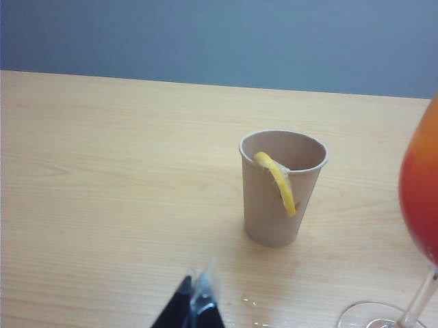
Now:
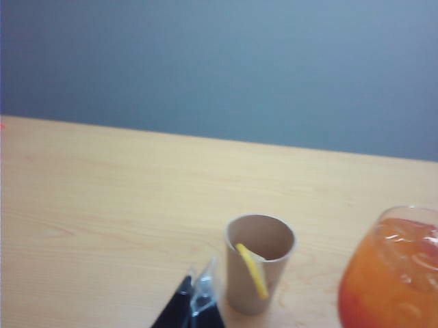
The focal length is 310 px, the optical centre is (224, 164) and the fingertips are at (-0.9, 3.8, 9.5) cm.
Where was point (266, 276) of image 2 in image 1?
[293, 190]
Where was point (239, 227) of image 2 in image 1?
[258, 141]
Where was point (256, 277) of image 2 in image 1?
[281, 183]
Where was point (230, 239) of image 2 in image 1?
[247, 152]
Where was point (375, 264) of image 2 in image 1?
out of view
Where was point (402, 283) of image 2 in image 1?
out of view
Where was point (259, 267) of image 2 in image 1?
[283, 176]
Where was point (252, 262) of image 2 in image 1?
[275, 167]
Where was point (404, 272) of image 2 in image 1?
out of view
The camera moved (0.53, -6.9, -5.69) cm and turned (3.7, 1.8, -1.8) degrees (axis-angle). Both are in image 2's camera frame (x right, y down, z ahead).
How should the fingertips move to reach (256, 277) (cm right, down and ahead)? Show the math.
Match in image 1: (281, 183)
Lens distortion: small
With the camera's turn undone = (281, 183) rotated by (-3.7, -1.8, 1.8) degrees = (270, 205)
Shift in y = 205 - 277 = -72 px
Pixels from centre = 205 - 164 = 41 px
Depth = (focal length · move down - pixels from centre · move ahead) / shift = (310 · (-6.9) - 41 · (-5.69)) / (-72) = (-2139 - (-233.29)) / (-72) = -1905.71 / (-72) = 26.5 cm
Right of the camera = (x - centre x) · depth / focal length = (256 - 224) · 26.5 / 310 = 2.7 cm
Down from the camera = (y - centre y) · depth / focal length = (277 - 164) · 26.5 / 310 = 9.7 cm
Offset = (right, down, depth) - fingertips = (2.7, 9.7, 26.5) - (-0.9, 3.8, 9.5) = (3.6, 5.9, 17.0) cm
Between the fingers? no
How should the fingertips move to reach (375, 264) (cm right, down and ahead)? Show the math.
Match in image 1: out of view, so can't triangulate
Depth ≈ 19.0 cm
Right of the camera = (x - centre x) · depth / focal length = (375 - 224) · 19.0 / 310 = 9.3 cm
Down from the camera = (y - centre y) · depth / focal length = (264 - 164) · 19.0 / 310 = 6.1 cm
Offset = (right, down, depth) - fingertips = (9.3, 6.1, 19.0) - (-0.9, 3.8, 9.5) = (10.2, 2.3, 9.5) cm
Between the fingers? no
